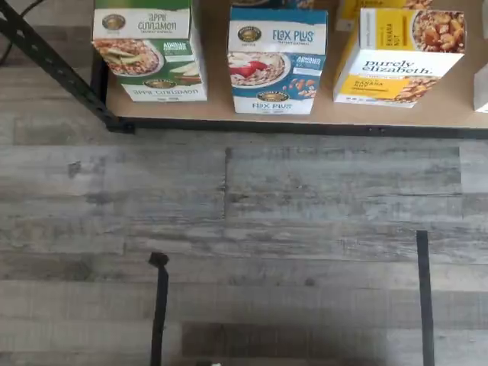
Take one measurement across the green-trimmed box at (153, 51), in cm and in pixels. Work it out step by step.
True span ≈ 13.8 cm
Edge pixels: (96, 51), (200, 51)
Span in pixels = 200 − 96 = 104 px
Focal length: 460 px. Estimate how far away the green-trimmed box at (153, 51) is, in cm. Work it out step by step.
Depth = focal length × true span / span in pixels = 460 × 13.8 / 104 = 61.0 cm
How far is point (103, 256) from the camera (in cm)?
82.6
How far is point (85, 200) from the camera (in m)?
0.841
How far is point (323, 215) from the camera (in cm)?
81.9
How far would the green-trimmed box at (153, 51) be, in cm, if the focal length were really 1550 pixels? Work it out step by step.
Depth = focal length × true span / span in pixels = 1550 × 13.8 / 104 = 205.7 cm
